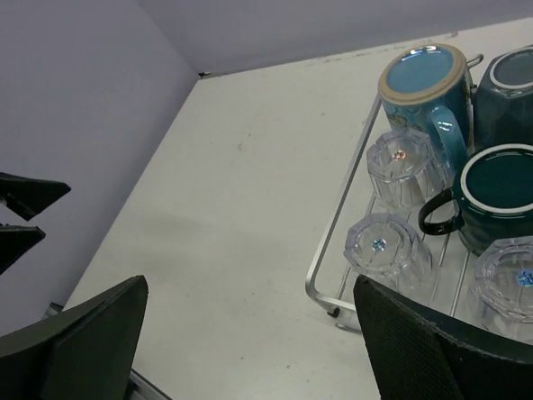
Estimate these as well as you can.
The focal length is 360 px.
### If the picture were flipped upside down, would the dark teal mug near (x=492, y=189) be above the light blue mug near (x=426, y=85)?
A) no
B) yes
B)

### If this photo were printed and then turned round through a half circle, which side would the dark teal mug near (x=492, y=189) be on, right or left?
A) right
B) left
B)

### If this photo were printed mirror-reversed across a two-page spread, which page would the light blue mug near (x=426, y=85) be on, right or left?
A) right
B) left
B)

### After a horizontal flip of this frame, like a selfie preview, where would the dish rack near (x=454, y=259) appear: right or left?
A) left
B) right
A)

